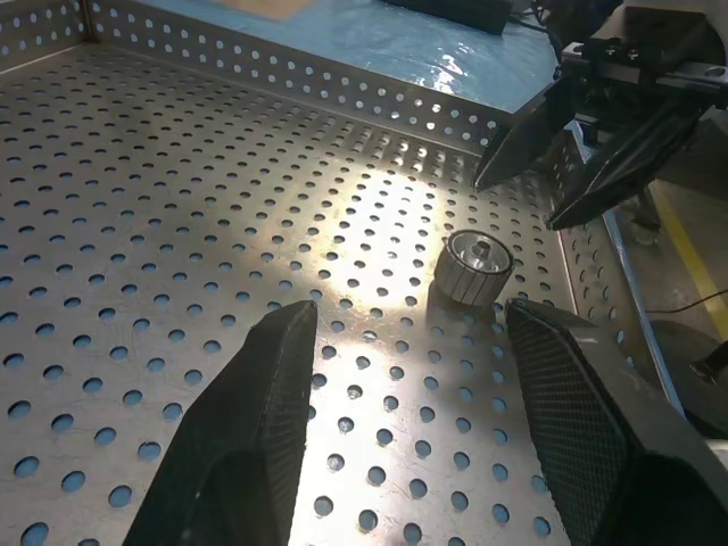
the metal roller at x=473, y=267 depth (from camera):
8 inches
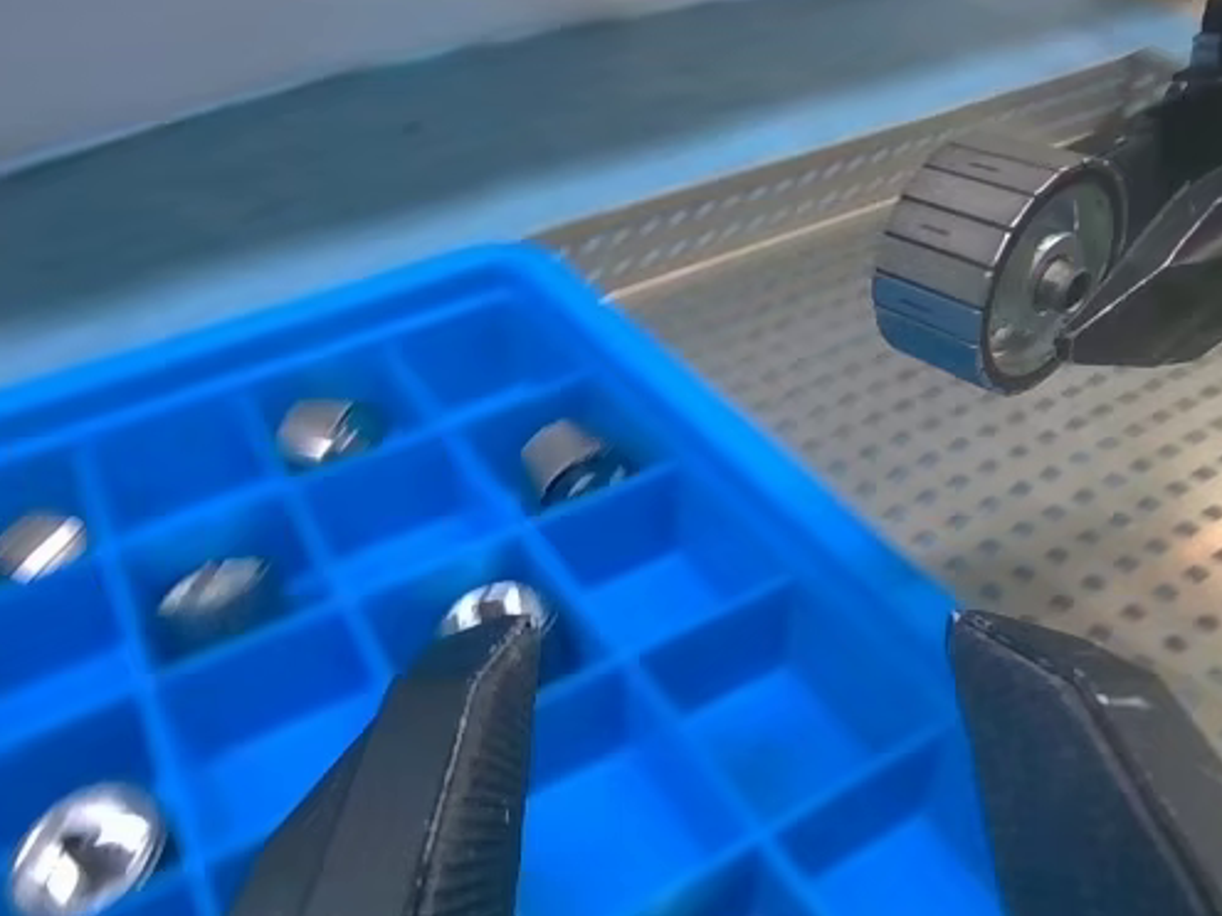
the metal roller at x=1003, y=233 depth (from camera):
5 inches
